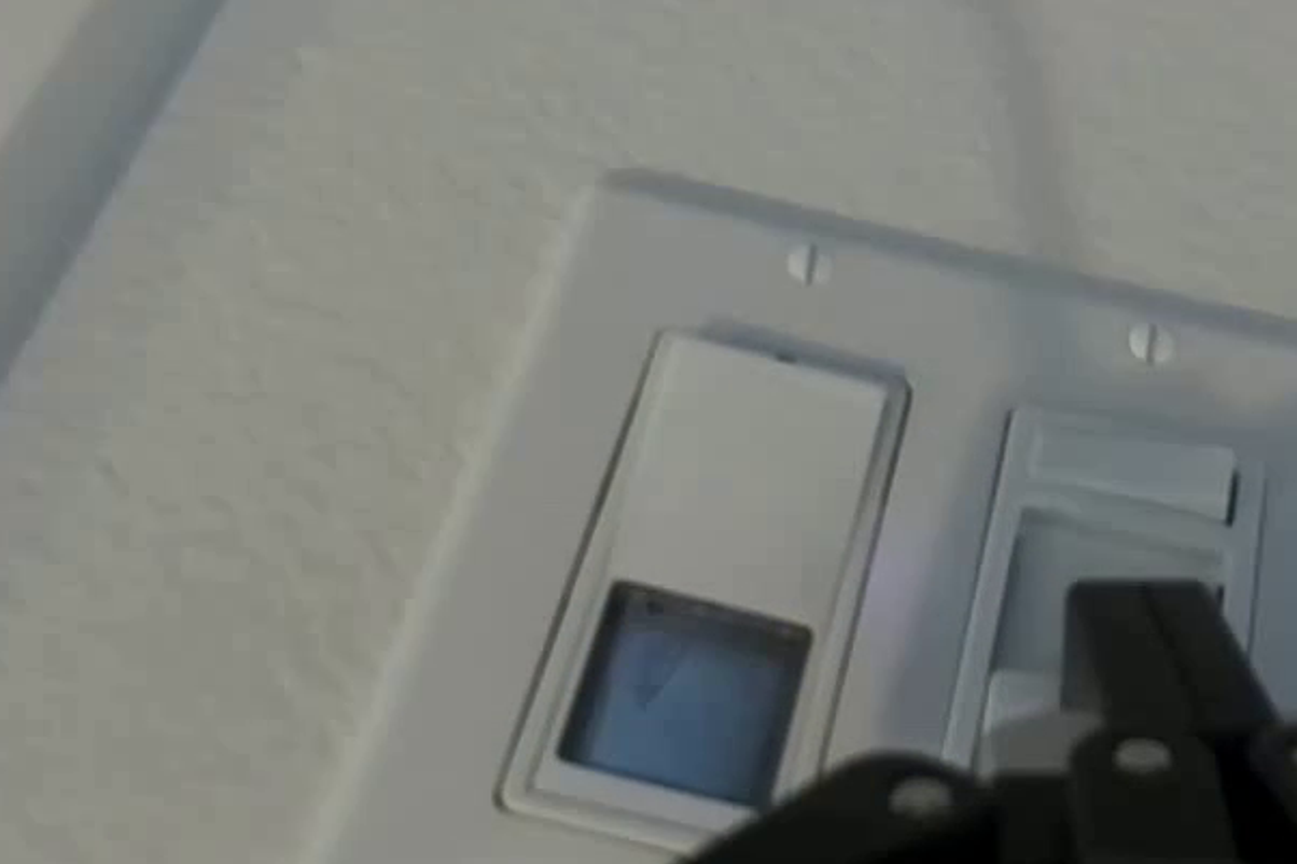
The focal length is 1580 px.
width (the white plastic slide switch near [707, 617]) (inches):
1.3
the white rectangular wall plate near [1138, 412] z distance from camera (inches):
8.1
